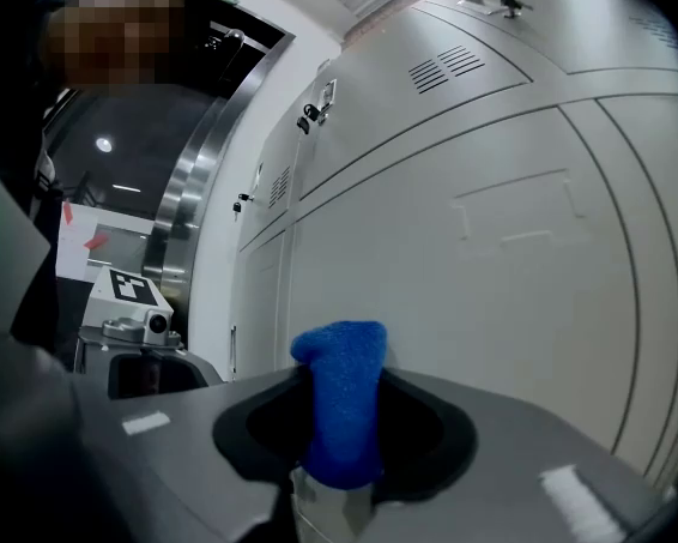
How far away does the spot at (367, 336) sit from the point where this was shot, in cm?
about 9.2 centimeters
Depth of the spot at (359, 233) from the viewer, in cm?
about 14.3 centimeters
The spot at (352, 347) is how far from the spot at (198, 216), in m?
about 0.546 meters
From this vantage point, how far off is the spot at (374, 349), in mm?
about 91 millimeters
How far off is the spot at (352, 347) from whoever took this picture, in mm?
about 86 millimeters
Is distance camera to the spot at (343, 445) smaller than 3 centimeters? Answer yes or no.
no
